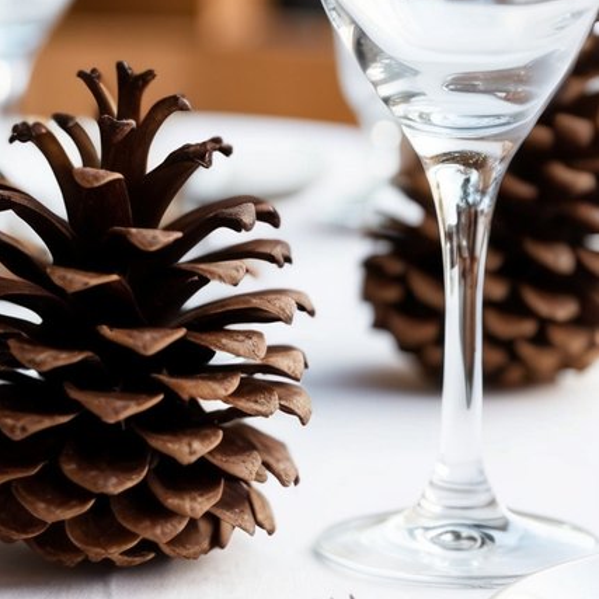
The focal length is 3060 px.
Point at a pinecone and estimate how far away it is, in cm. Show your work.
Position in the image: (117, 354)
Edge pixels: (114, 561), (121, 63)
Apparent size = sqrt((121 - 114)^2 + (561 - 63)^2) = 498 px
Actual size: about 11.0 cm
Depth = focal length * actual size / apparent size = 3060 * 11.0 / 498 = 67.6 cm
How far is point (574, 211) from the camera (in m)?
0.82
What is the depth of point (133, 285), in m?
0.69
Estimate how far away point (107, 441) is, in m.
0.67
